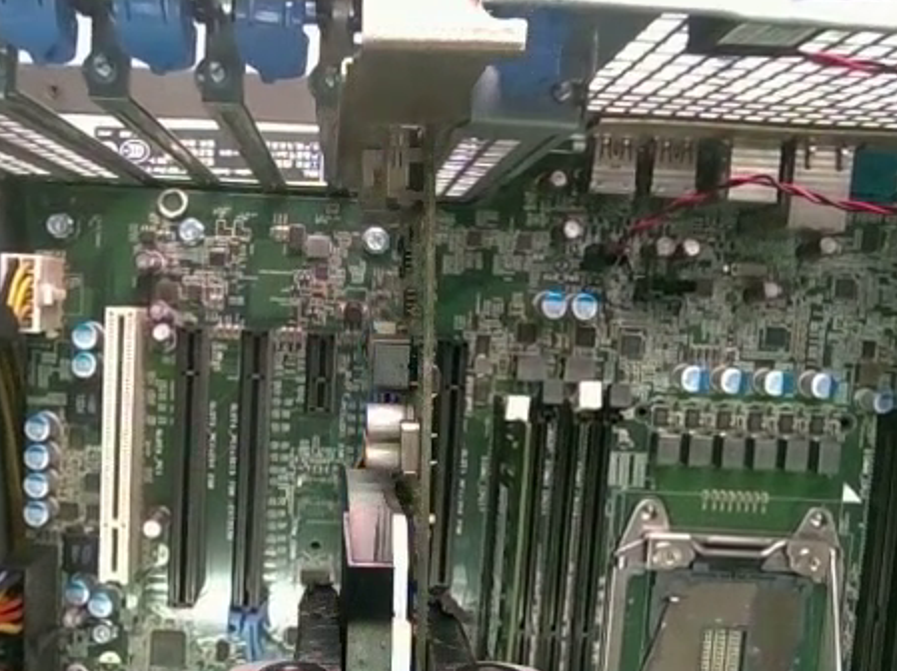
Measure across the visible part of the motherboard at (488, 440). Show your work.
Actual size ~ 27.2 cm
Edge pixels: (31, 406), (874, 469)
Apparent size = sqrt((874 - 31)**2 + (469 - 406)**2) = 845 px
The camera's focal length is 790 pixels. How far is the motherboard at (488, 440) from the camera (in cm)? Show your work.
Depth = focal length * actual size / apparent size = 790 * 27.2 / 845 = 25.4 cm
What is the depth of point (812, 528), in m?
0.253
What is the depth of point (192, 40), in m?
0.131
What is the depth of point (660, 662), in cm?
25.5
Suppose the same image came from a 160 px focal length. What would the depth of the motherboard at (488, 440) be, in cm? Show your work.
Depth = focal length * actual size / apparent size = 160 * 27.2 / 845 = 5.2 cm
